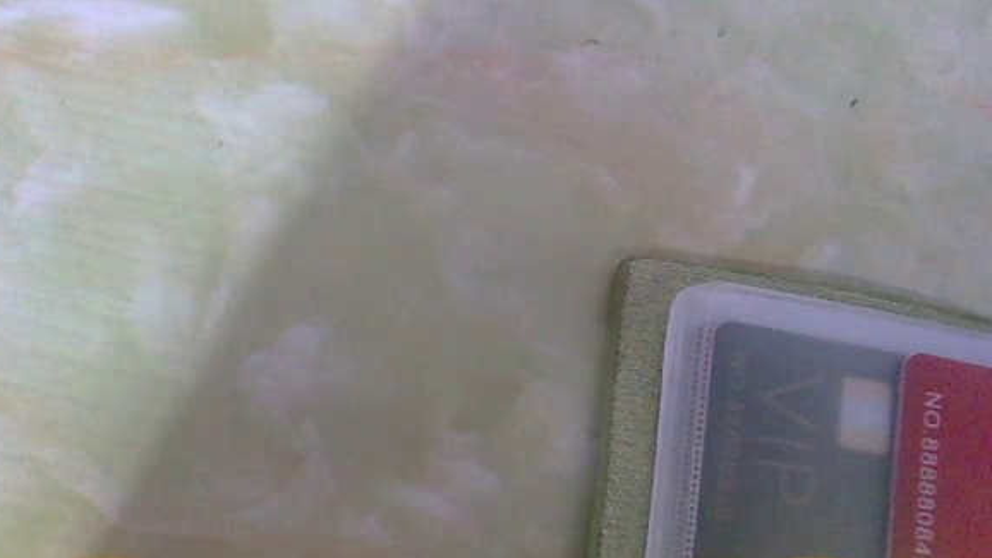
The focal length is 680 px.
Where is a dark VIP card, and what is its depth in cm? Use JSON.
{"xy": [798, 406], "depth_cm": 10.8}
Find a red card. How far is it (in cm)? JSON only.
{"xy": [941, 534], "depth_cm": 10.8}
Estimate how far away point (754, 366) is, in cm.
10.9
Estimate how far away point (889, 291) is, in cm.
12.0
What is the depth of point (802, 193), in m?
0.120
